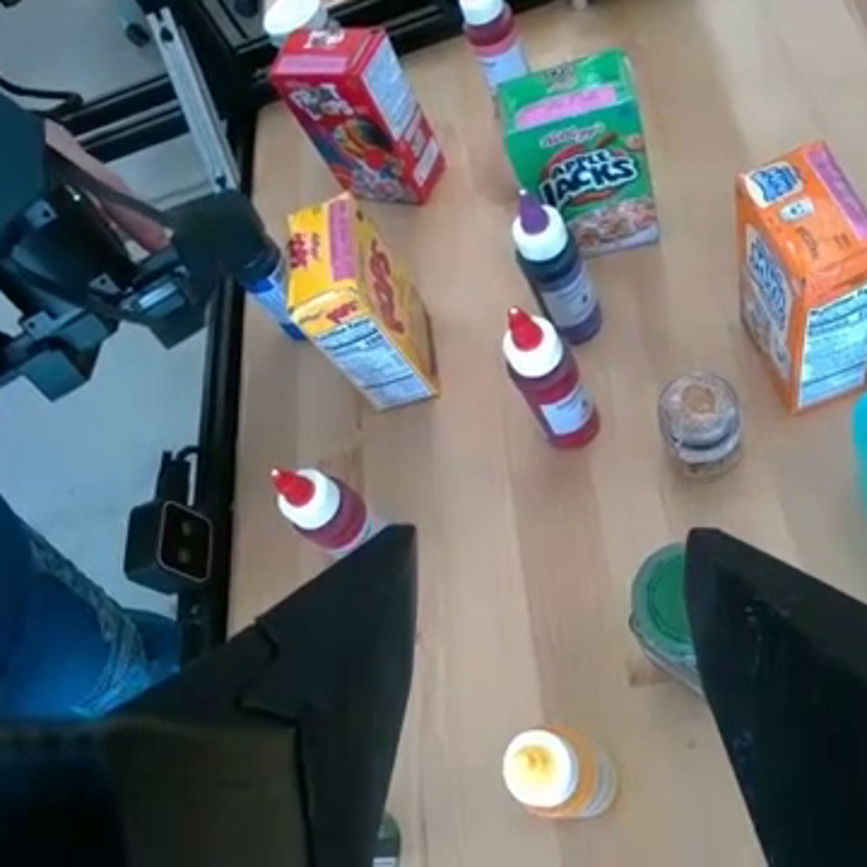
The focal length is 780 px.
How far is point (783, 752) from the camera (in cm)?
7.8
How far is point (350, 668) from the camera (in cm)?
7.1
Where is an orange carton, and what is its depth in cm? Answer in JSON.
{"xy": [807, 232], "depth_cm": 33.0}
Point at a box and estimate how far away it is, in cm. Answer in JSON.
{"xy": [335, 73], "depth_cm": 48.7}
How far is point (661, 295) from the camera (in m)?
0.486
